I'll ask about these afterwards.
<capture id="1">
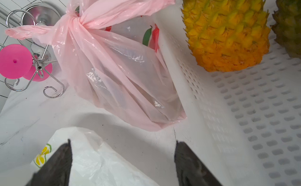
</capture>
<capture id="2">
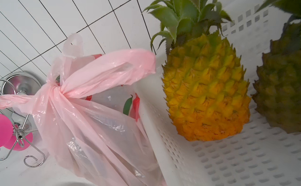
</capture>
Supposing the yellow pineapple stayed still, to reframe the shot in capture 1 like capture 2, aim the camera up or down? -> up
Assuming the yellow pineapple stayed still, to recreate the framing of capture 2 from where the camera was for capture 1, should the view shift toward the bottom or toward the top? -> toward the top
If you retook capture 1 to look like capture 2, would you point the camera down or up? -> up
